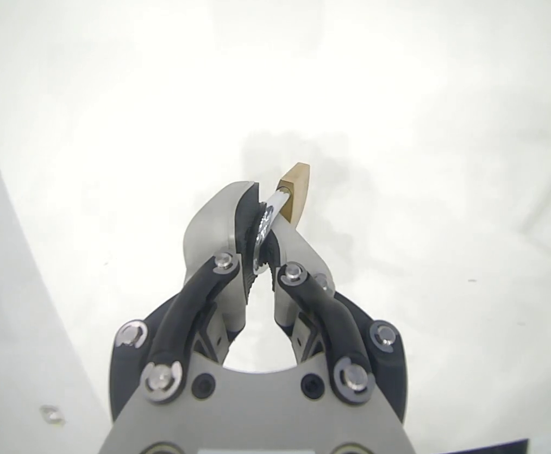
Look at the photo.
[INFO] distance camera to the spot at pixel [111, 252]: 209 mm
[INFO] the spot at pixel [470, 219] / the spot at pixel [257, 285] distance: 159 mm
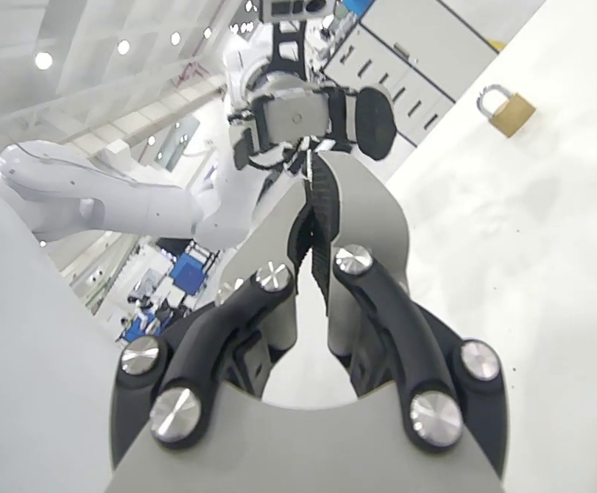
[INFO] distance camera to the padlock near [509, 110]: 381 mm
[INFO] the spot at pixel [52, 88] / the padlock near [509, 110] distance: 5126 mm
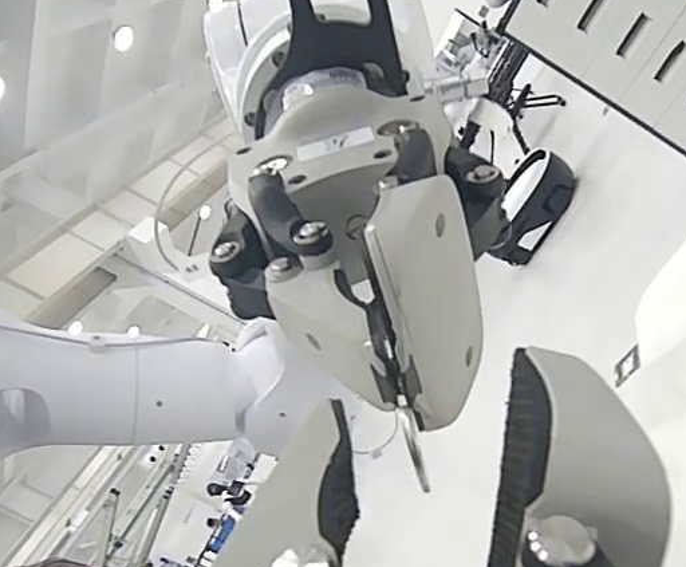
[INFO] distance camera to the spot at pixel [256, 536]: 95 mm
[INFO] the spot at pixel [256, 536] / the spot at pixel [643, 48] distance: 2217 mm
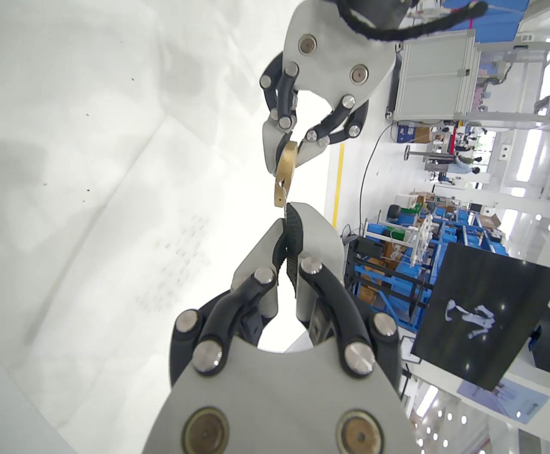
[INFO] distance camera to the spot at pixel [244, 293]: 79 mm
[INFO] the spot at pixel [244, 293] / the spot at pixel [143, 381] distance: 358 mm
